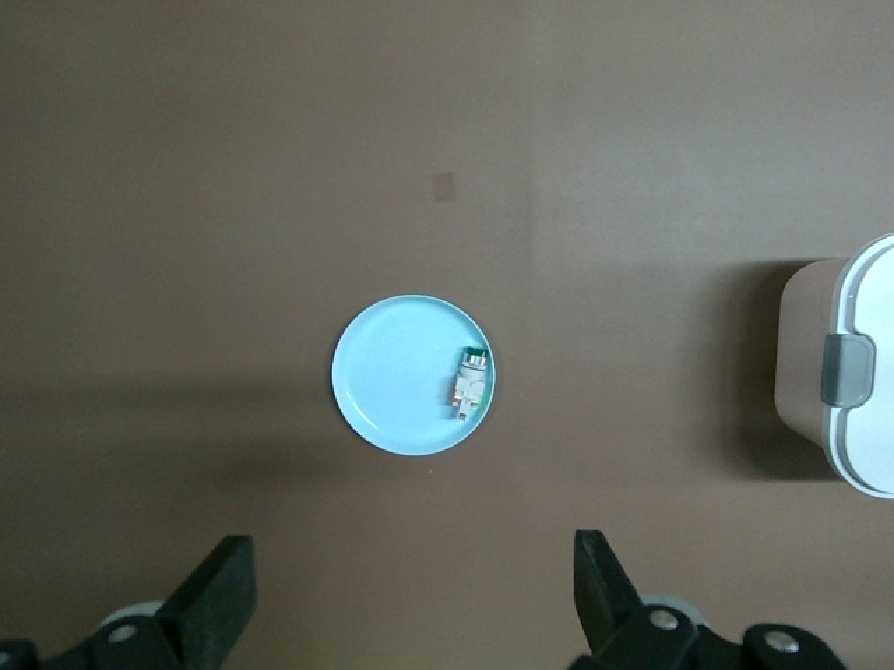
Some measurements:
Prompt: Does the light blue plate @ [398, 352] fit in 300mm of space side to side? True or false?
Response: True

Prompt: Tell me how far into the scene the light blue plate @ [398, 352] sits, measured from the camera. Report lengths in millimetres.
Response: 619

